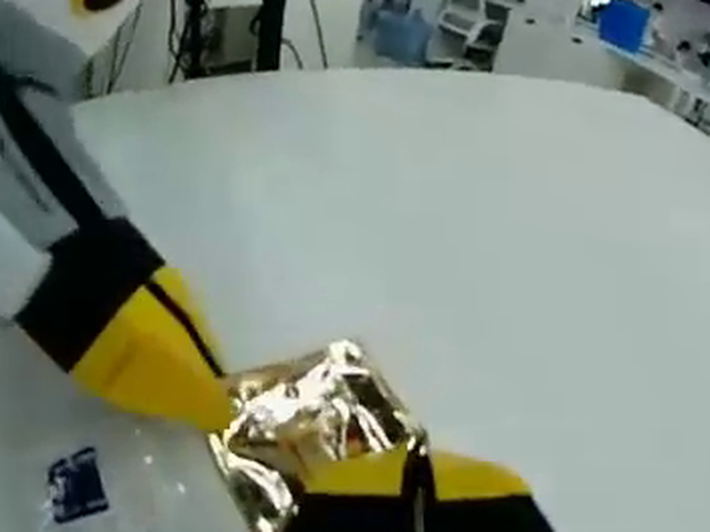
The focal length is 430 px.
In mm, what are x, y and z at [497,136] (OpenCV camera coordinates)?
(118, -111, 332)

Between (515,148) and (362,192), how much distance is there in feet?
0.529

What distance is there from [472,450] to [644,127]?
59.7 centimetres

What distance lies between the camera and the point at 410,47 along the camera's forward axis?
2.902 metres

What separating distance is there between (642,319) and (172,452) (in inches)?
8.53

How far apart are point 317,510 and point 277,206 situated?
0.163 m

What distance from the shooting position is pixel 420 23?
2824 millimetres

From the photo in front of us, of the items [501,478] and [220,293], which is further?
[220,293]

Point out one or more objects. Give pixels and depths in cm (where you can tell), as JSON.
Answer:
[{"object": "small blue label", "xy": [77, 486]}, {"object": "crumpled gold foil packet", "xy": [305, 422], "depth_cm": 12.8}, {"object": "white table", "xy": [626, 289], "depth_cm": 19.7}]

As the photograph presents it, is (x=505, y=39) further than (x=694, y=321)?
Yes

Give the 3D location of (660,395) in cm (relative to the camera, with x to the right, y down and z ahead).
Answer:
(13.1, 5.8, 14.3)

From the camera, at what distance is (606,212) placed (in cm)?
26.0

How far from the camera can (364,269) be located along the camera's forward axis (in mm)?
186

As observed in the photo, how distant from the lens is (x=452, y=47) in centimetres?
290.7

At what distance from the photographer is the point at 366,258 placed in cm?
19.2

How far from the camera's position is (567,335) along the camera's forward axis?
6.57 inches

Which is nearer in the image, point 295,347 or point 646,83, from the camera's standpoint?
point 295,347

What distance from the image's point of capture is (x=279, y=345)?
0.491ft
